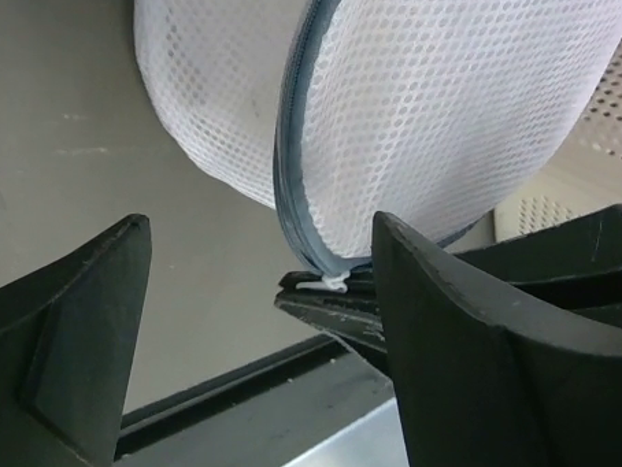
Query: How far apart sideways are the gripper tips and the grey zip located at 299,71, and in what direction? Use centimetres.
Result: 1.0 centimetres right
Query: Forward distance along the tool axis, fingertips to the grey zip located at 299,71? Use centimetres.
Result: 2.5 centimetres
